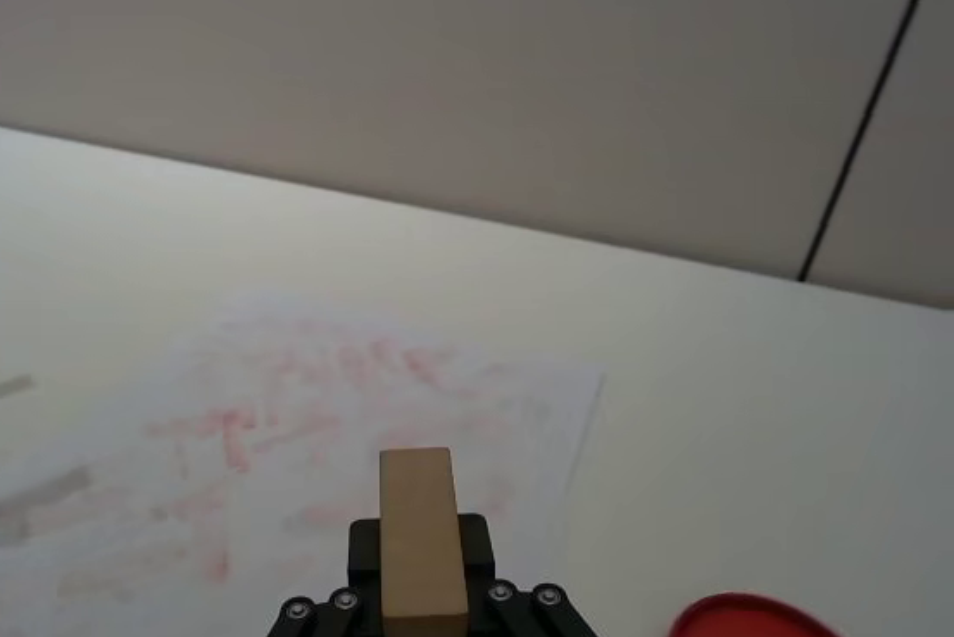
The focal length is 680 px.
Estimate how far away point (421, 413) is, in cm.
31.6
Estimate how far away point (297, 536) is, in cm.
25.4
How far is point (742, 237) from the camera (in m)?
0.47
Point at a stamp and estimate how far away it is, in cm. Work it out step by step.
Location: (420, 546)
Edge pixels: (379, 564), (464, 560)
Size in pixels = √((464 - 379)² + (564 - 560)²) = 85 px
Actual size ≈ 1.8 cm
Depth = focal length · actual size / size in pixels = 680 · 1.8 / 85 = 14.4 cm
